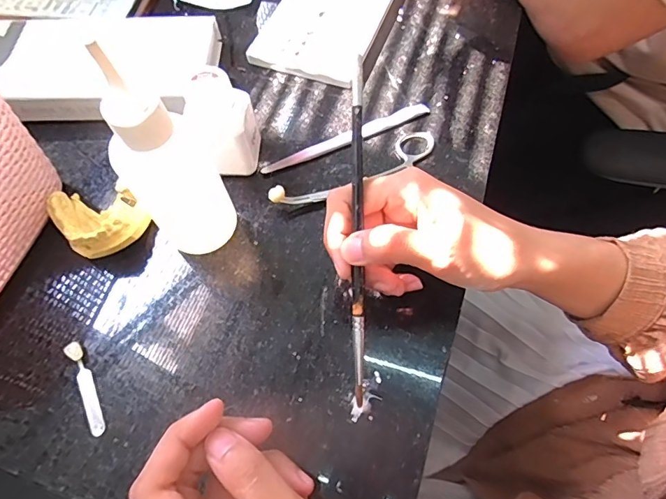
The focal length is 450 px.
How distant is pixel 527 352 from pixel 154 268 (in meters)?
0.362

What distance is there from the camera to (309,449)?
0.246 m

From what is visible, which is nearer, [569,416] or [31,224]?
[31,224]

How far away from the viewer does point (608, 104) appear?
24.21 inches

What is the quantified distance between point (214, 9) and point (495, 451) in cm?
52.8

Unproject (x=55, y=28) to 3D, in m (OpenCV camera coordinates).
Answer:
(-0.238, -0.191, 0.396)

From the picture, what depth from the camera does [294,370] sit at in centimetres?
26.6

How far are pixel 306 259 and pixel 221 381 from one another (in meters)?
0.090

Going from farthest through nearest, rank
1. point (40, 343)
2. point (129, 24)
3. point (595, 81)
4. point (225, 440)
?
point (595, 81) > point (129, 24) > point (40, 343) > point (225, 440)

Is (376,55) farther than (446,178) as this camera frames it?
Yes

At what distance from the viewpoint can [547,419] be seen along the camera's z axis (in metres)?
0.442

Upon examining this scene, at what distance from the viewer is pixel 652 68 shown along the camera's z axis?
0.515 meters

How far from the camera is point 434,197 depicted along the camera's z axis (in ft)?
0.776

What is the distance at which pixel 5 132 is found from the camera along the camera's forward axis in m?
0.271

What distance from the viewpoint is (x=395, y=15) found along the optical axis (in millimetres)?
413

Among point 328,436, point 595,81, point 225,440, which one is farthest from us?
point 595,81

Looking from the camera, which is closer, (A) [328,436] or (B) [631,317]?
(A) [328,436]

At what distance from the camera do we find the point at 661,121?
1.927ft

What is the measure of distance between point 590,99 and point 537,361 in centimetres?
41.2

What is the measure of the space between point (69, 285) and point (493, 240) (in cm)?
26.5

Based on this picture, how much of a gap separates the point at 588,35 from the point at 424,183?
0.275 metres

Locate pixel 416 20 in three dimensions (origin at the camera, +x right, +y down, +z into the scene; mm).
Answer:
(79, -215, 410)

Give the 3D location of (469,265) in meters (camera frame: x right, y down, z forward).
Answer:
(0.072, 0.008, 0.231)
